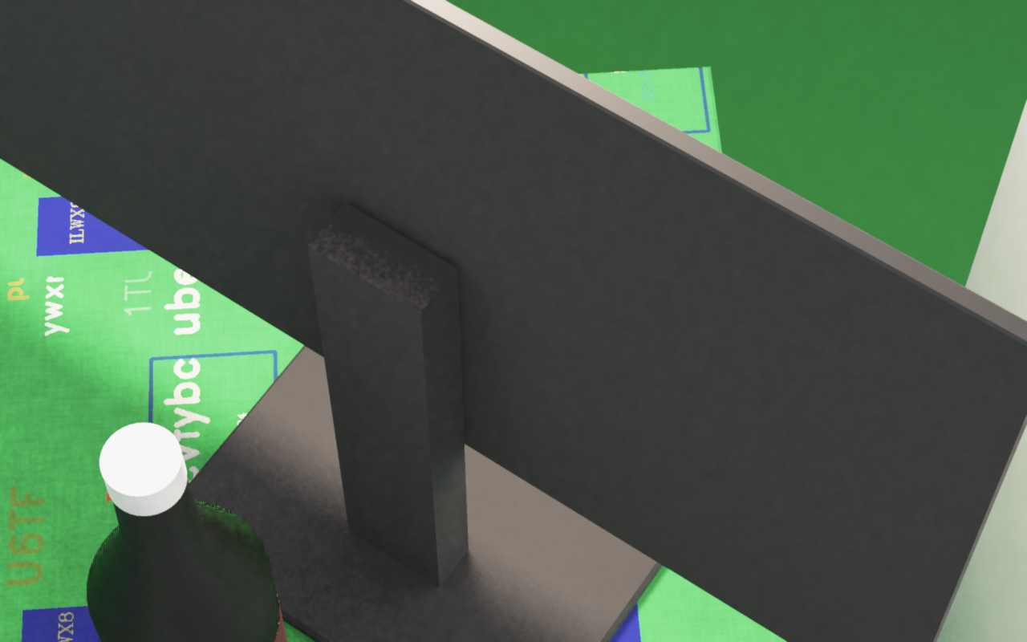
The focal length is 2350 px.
**Tell me the distance between the camera and the point at column 81, row 18. A rough figure will do.**
38 inches

**Can you tell how far the point at column 448, row 195 is from the camera? A rough figure will do.**
35 inches

**Tell me which of the point at column 500, row 270 and the point at column 1022, row 149 sits nearer to the lens.**
the point at column 500, row 270

**Of the two, the point at column 179, row 276 and the point at column 443, row 259, which one is farther back?**
the point at column 179, row 276

**I want to know how far the point at column 590, row 522 is from the camera. A rough figure will do.**
46 inches

